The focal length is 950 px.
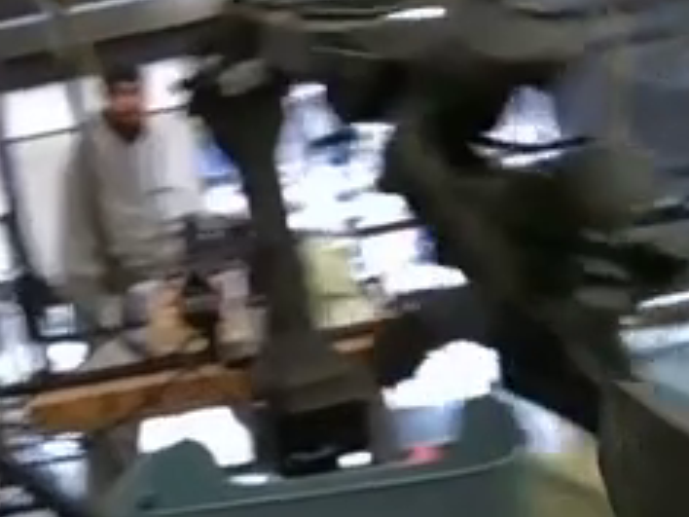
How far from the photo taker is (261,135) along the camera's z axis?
74.1 centimetres

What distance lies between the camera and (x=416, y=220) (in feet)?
1.607

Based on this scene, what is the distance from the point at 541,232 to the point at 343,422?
1.096 ft

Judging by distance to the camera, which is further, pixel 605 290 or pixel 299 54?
pixel 299 54

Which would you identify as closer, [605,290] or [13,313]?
[605,290]

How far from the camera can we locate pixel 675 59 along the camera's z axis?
513.7cm

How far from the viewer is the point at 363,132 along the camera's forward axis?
0.514 meters

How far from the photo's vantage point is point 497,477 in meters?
0.569

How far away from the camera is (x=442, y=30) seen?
17.47 inches

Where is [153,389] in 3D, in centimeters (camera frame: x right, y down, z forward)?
(-37.2, 25.4, 180.7)

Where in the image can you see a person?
(132,191)

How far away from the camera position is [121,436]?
1.829m

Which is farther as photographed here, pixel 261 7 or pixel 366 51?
pixel 261 7

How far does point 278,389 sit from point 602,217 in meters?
0.358

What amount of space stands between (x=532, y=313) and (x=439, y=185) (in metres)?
0.081

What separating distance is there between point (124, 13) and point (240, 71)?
15.162ft

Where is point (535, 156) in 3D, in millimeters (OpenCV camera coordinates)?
(87, -47, 454)

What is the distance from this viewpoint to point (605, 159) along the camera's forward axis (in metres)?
0.435
